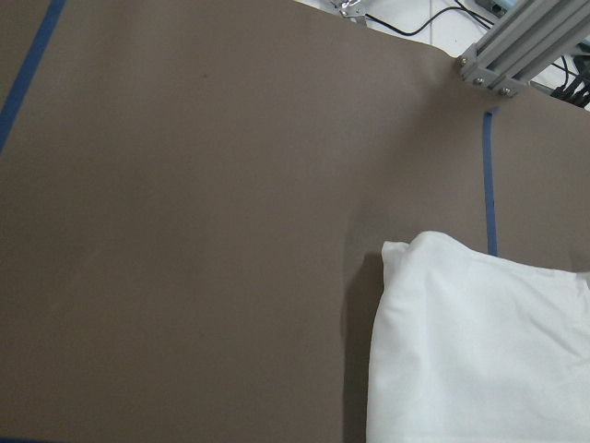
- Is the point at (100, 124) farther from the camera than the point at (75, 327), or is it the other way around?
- As for the point at (100, 124) and the point at (75, 327), the farther away is the point at (100, 124).
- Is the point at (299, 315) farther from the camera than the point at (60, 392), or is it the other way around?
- As for the point at (299, 315) and the point at (60, 392), the farther away is the point at (299, 315).
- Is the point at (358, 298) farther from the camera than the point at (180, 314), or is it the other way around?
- As for the point at (358, 298) and the point at (180, 314), the farther away is the point at (358, 298).
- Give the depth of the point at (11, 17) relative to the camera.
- Measured from the camera, the point at (11, 17) is 12.3 in away.
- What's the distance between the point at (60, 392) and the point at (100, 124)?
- The segment joining the point at (60, 392) and the point at (100, 124) has a length of 7.1 in.
